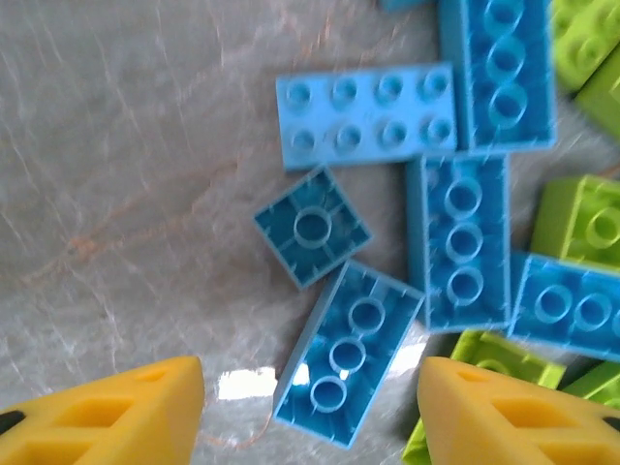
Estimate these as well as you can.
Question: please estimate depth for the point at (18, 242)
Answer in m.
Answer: Around 0.151 meters

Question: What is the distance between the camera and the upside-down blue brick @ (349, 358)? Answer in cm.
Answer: Around 14.2 centimeters

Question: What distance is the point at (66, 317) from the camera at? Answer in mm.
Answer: Around 154 millimeters

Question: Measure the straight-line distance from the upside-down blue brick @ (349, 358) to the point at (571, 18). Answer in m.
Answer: Around 0.156 meters

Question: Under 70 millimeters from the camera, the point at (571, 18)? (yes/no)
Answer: No

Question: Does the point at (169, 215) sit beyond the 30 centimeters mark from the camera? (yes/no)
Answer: No

